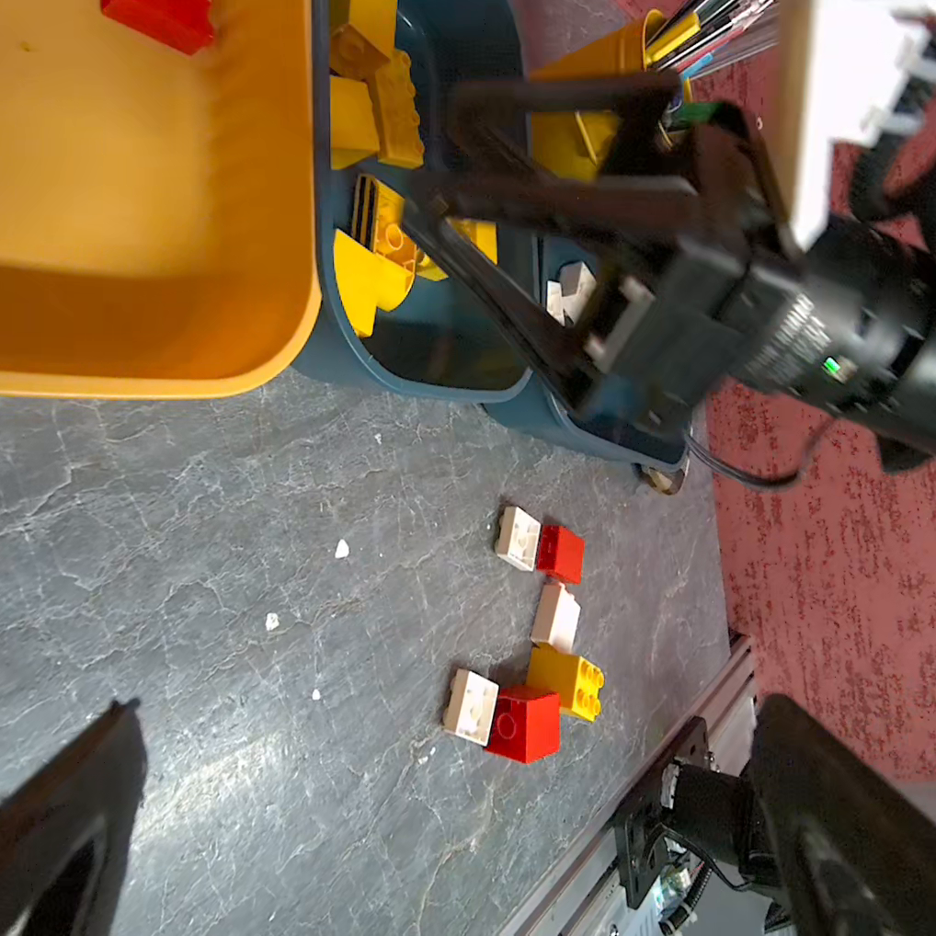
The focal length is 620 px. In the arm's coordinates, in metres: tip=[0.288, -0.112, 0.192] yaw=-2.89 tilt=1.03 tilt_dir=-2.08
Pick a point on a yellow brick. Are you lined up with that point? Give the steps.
Yellow brick: pixel (563, 673)
Spot straight below the gripper: (30, 620)
Offset right in the image ≈ 0.313 m
Offset up in the image ≈ -0.065 m
Image right, in the arm's axes = (cos(yaw), sin(yaw)) = (cos(-2.89), sin(-2.89)) = (-0.969, -0.249)
Image up, in the arm's axes = (-sin(yaw), cos(yaw)) = (0.249, -0.969)
Move = offset right * image right + offset up * image up = 0.313 * (-0.969, -0.249) + (-0.065) * (0.249, -0.969) = (-0.319, -0.015) m
Goal = tip + move = (0.288, -0.112) + (-0.319, -0.015) = (-0.031, -0.127) m
Length of the move = sqrt((-0.319)^2 + (-0.015)^2) = 0.319 m
Lined up (within 0.02 m)? 0.319 >= 0.02, so no
